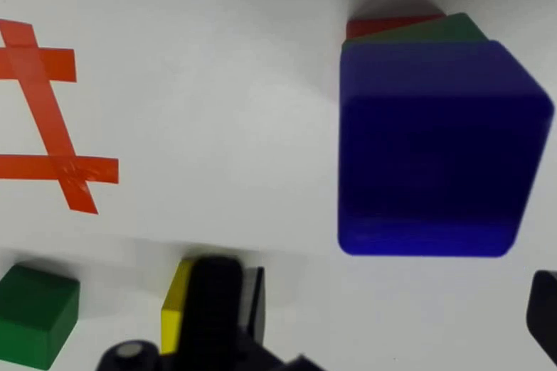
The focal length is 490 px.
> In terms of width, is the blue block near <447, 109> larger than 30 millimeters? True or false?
true
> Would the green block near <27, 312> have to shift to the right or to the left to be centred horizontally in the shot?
right
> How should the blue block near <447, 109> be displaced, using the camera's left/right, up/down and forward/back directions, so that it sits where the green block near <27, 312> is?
left 224 millimeters / down 88 millimeters / forward 223 millimeters
